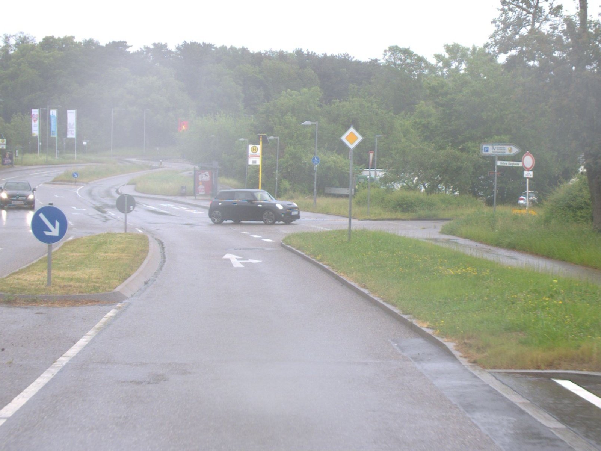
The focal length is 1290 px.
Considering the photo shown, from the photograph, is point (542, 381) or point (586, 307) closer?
point (542, 381)

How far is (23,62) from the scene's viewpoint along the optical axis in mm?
19661

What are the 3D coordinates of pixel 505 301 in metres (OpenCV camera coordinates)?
(2.57, 0.96, 16.21)

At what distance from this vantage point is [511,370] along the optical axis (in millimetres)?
11484

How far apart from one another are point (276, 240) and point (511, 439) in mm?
31347

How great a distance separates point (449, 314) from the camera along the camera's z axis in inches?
609

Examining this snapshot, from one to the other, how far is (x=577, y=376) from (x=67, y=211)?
10618mm

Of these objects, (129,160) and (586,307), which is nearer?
(586,307)

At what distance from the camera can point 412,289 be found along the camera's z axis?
19.1 m

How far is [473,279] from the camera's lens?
19806 millimetres

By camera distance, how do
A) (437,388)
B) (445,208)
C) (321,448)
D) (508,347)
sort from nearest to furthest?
1. (321,448)
2. (437,388)
3. (508,347)
4. (445,208)

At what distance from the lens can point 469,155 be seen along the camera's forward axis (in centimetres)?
6004

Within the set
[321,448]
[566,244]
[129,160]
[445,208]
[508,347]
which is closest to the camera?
[321,448]

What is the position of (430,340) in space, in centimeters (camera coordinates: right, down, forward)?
(144, 126, 1421)

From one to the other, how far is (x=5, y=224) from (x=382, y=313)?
6056mm

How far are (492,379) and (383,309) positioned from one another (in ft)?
22.3

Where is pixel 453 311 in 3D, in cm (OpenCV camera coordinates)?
(188, 104, 1579)

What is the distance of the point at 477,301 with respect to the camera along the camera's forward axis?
1650 cm

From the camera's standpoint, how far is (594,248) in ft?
87.0

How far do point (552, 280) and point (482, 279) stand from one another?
44.9 inches

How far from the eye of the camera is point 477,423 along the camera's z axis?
29.8 feet

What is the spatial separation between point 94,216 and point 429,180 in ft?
136

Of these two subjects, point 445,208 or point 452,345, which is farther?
point 445,208
